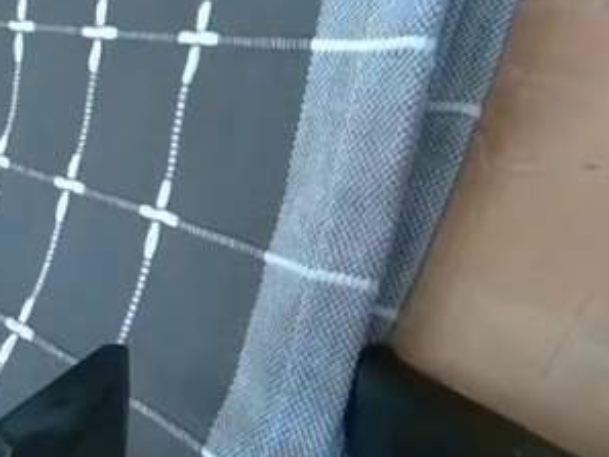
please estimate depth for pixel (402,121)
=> 9.6 cm
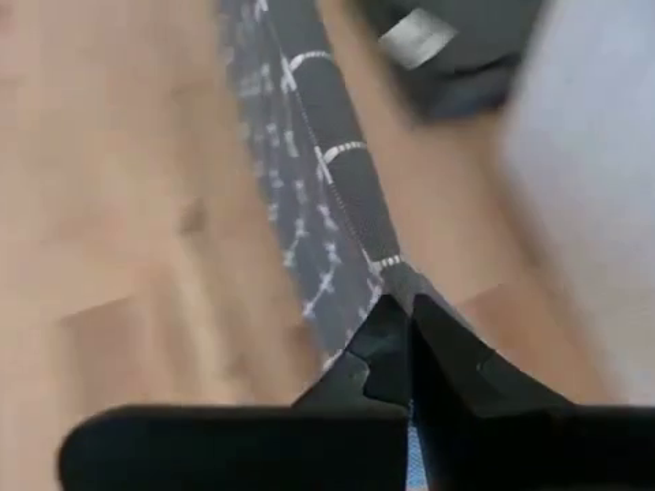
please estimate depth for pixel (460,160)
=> 37.7 cm
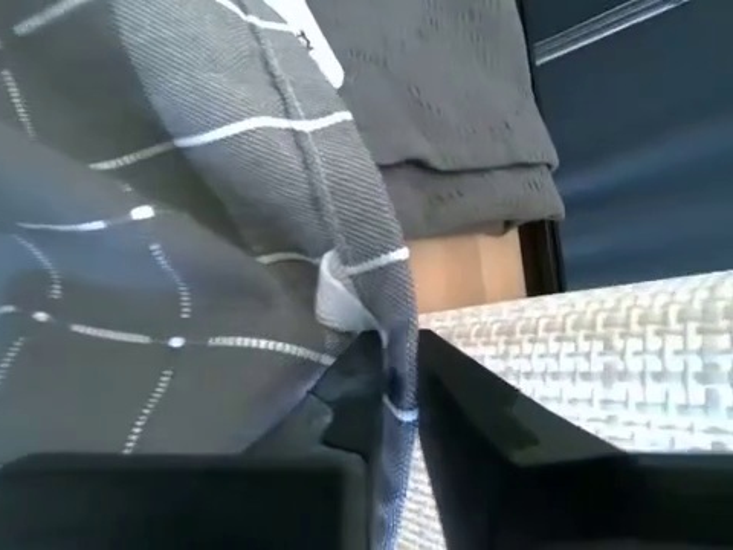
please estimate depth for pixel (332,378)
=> 7.9 cm
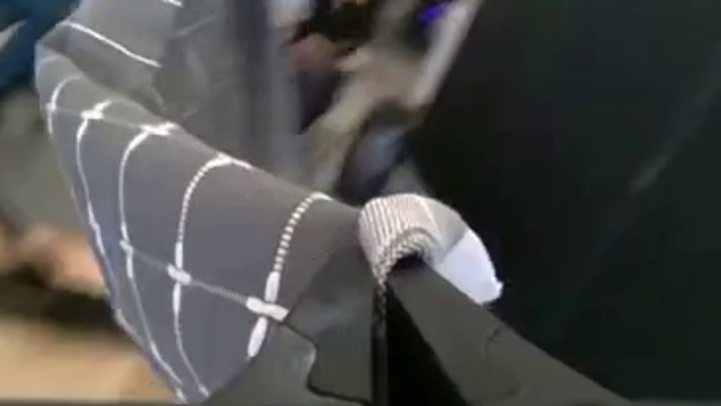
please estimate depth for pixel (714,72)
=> 182.2 cm
